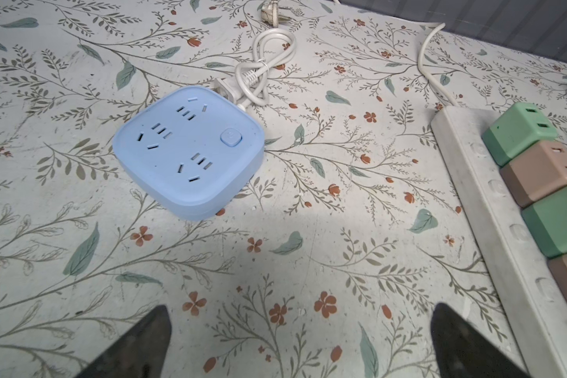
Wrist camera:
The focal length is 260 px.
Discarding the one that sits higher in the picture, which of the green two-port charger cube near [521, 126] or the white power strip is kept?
the white power strip
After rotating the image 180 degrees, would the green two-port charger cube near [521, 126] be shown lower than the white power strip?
yes
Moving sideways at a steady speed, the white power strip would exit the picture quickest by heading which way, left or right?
right
